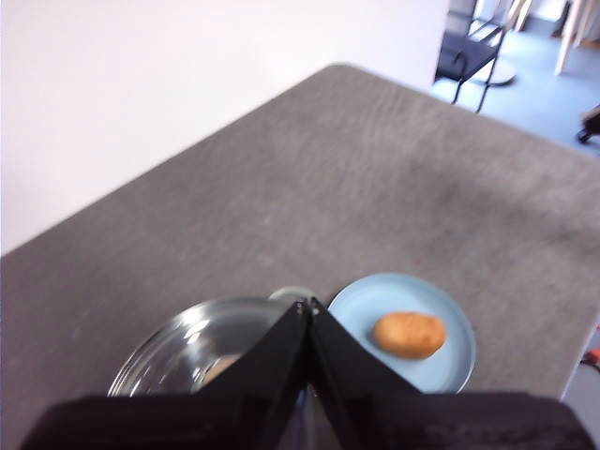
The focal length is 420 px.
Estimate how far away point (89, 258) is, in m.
0.711
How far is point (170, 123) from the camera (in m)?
0.861
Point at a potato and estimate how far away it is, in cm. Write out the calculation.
Pixel: (409, 335)
Endpoints: (371, 335), (446, 335)
Size in pixels = 446 − 371 = 75 px
Physical size ≈ 9.5 cm
Depth = focal length × physical size / size in pixels = 420 × 9.5 / 75 = 53.2 cm
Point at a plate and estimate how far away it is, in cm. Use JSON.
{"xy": [451, 367], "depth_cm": 55.3}
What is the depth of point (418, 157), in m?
0.872
